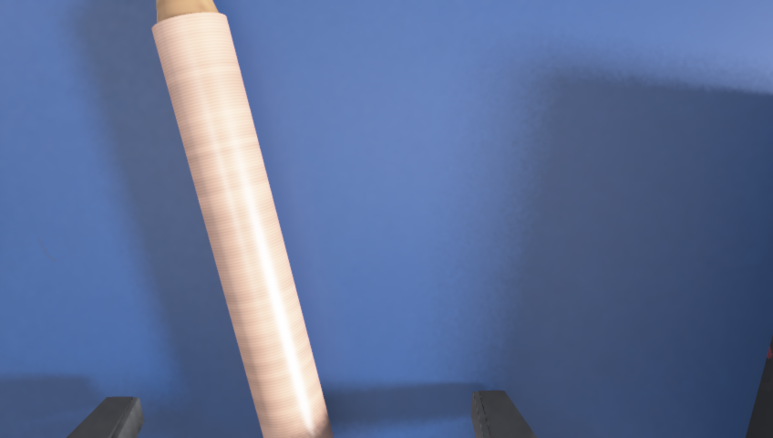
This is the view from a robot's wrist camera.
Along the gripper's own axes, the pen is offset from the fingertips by 0.008 m to the left, 0.032 m up and 0.003 m forward.
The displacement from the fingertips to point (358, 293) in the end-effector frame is 0.008 m to the right, 0.016 m up and 0.008 m forward.
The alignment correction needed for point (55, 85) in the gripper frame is 0.038 m to the left and 0.047 m up.
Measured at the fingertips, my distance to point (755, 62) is 0.084 m.
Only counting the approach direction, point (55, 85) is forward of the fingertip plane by 0.019 m.
